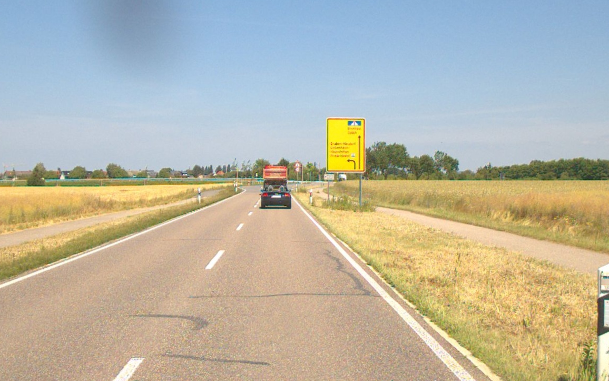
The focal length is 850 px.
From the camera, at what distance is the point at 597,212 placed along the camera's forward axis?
29.0m

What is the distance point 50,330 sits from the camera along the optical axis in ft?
29.2

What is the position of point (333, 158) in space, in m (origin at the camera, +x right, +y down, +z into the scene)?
(1.68, -1.76, 49.38)

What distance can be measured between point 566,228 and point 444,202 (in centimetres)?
2218

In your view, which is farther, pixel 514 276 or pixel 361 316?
pixel 514 276

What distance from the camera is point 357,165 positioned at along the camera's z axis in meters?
49.4

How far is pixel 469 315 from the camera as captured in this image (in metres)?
9.84

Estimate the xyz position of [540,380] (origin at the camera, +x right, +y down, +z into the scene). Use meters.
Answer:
(1.82, 1.40, 6.61)

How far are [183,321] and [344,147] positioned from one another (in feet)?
132

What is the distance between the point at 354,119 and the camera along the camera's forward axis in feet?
162

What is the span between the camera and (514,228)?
1250 inches

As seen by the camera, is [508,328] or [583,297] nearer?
[508,328]

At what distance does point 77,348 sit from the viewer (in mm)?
8009

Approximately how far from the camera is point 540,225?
1286 inches

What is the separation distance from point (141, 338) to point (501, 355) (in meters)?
3.47

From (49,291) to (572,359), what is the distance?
7587mm

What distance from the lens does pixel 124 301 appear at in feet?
35.9

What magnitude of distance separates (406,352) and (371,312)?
2.28 metres

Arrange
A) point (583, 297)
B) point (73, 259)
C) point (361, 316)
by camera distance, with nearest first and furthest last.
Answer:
point (361, 316) < point (583, 297) < point (73, 259)

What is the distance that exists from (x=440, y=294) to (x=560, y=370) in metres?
4.77

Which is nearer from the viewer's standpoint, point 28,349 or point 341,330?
point 28,349

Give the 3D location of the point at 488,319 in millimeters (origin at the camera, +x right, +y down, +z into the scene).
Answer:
(2017, 1343, 9369)

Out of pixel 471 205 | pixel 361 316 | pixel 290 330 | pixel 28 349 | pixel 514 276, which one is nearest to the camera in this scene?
pixel 28 349
